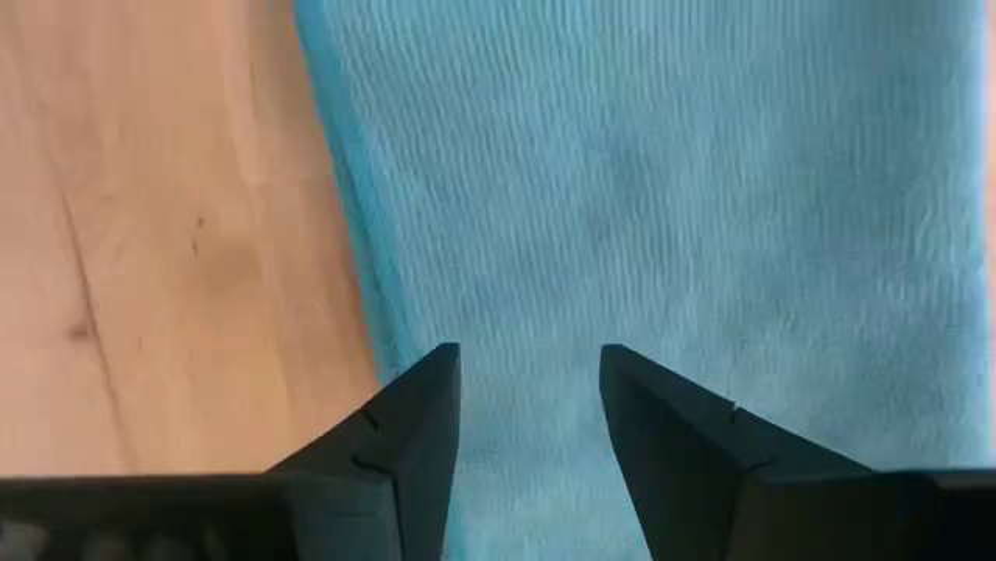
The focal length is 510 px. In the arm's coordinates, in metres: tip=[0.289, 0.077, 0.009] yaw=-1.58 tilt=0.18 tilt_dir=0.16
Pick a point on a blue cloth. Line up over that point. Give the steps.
Blue cloth: pixel (669, 178)
Spot straight below the gripper: (540, 340)
Error right in the image ≈ 0.030 m
Error up in the image ≈ 0.040 m
Image right, in the arm's axes = (cos(yaw), sin(yaw)) = (cos(-1.58), sin(-1.58)) = (-0.009, -1.000)
Image up, in the arm's axes = (-sin(yaw), cos(yaw)) = (1.000, -0.009)
Move = error right × image right + error up × image up = 0.030 × (-0.009, -1.000) + 0.040 × (1.000, -0.009) = (0.040, -0.030) m
New position = tip + move = (0.289, 0.077) + (0.040, -0.030) = (0.329, 0.047) m
Distance to move = √(0.040² + (-0.030)²) = 0.050 m
Lined up to begin with (within 0.02 m)? 0.050 ≥ 0.02, so no
